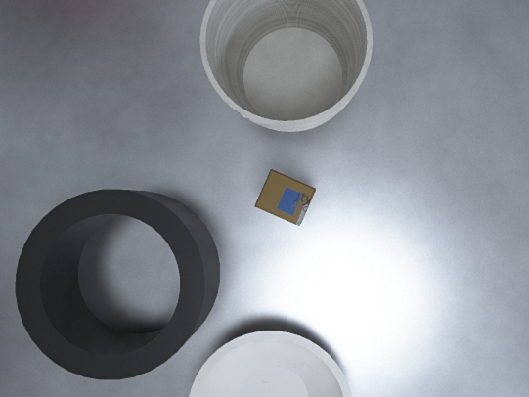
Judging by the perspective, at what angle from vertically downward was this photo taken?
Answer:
~5 degrees
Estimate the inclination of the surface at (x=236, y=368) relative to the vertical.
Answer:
~49 degrees
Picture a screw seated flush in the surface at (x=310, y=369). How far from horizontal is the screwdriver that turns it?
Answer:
~49 degrees
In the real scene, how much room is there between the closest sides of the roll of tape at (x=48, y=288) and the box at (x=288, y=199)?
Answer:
~3.8 cm
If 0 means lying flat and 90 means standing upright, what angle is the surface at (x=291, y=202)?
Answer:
~0 degrees
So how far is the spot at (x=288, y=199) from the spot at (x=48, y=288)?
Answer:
~14.4 cm
